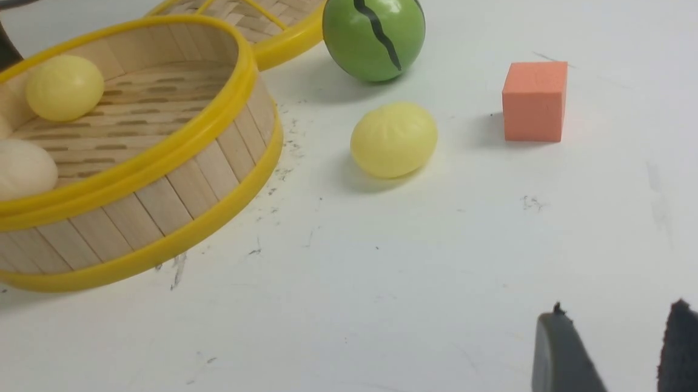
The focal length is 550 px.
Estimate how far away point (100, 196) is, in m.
0.288
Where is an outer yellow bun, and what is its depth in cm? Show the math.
Position in the image: (395, 132)
Opposite edges: (353, 158), (435, 122)
Apparent size = √((435 - 353)² + (158 - 122)²) = 90 px
Real size ≈ 5.2 cm
Distance = focal length × real size / apparent size = 550 × 5.2 / 90 = 31.8 cm
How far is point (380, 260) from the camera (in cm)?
28.9
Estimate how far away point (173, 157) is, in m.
0.296
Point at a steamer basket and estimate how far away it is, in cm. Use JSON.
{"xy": [165, 158], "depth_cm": 29.5}
